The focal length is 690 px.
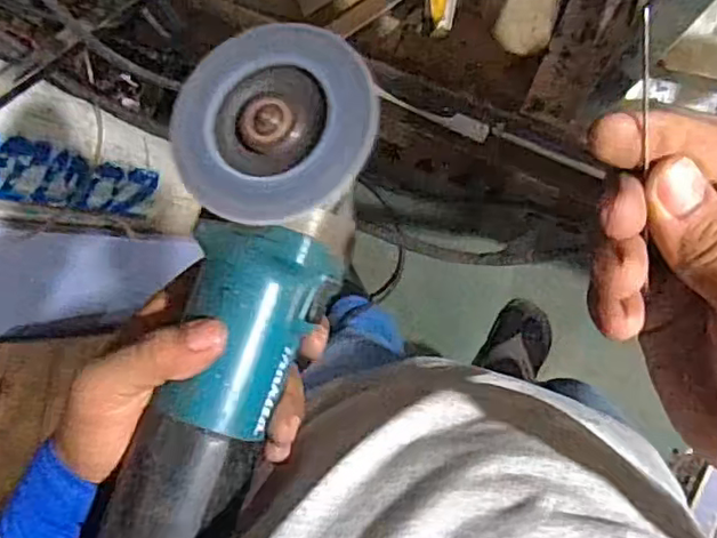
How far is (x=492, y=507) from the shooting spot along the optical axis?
0.978 ft

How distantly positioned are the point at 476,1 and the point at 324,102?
1.177 ft

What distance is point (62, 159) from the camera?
3.007 feet

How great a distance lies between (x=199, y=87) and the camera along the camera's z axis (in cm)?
32.9

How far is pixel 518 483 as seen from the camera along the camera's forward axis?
1.014ft

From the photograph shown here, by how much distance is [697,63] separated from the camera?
386 millimetres

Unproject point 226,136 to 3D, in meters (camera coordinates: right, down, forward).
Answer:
(-0.062, -0.062, 0.323)

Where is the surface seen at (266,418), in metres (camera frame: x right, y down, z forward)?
(-0.045, 0.073, 0.342)

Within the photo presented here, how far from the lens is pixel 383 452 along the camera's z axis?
1.095 feet

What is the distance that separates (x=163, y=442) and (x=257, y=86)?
170mm

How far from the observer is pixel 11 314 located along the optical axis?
107.2 cm

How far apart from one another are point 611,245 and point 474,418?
0.590ft

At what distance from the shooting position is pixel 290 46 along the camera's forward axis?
324 millimetres

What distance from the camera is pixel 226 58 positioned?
1.091 ft

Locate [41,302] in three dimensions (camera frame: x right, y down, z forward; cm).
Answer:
(-50.2, 5.1, 110.4)

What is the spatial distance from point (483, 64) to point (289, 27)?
33.0cm
